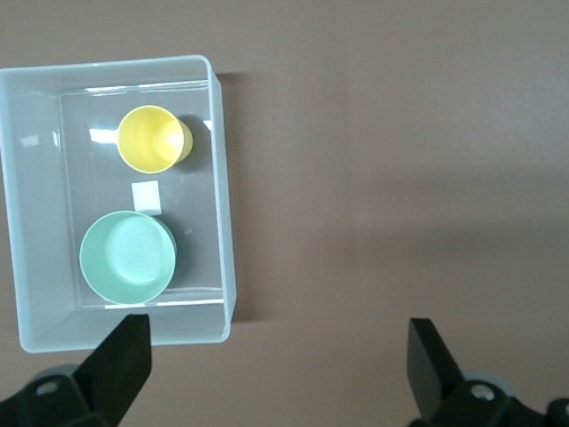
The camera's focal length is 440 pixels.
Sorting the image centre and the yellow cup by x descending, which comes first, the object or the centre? The centre
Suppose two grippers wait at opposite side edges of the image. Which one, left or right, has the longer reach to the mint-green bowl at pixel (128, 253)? Right
